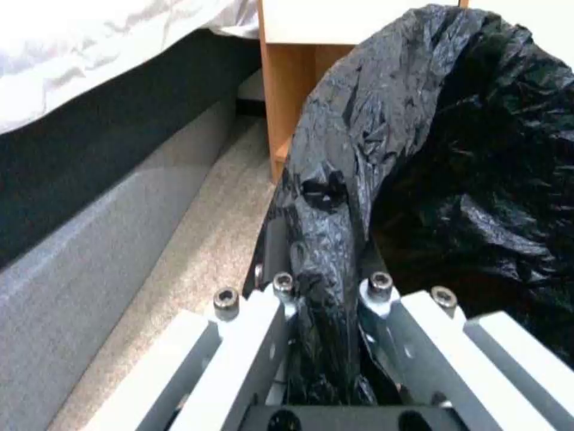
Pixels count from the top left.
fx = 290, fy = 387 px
[INFO] camera-to-point at 146,221 distance: 57 cm
[INFO] distance from the point at 345,93 to the point at 199,281: 53 cm
[INFO] viewer distance to the point at 345,93: 13 cm
[INFO] the point at 199,281 or the point at 110,135 nearer camera: the point at 110,135
[INFO] the point at 270,66 camera range: 68 cm
